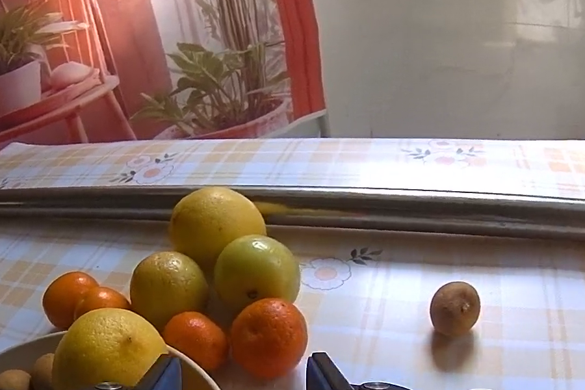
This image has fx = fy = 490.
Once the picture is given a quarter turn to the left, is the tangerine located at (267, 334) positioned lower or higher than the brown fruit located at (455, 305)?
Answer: lower
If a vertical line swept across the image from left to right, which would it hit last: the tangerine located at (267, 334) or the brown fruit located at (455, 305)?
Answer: the brown fruit
